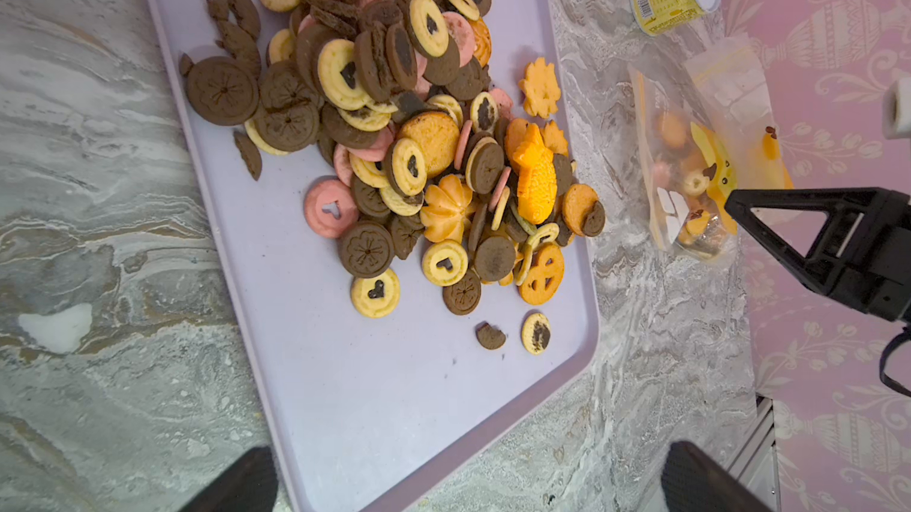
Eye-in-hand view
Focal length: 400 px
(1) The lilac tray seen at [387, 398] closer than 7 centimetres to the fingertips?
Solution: No
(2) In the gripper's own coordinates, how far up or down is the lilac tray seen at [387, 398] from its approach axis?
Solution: Down 10.8 centimetres
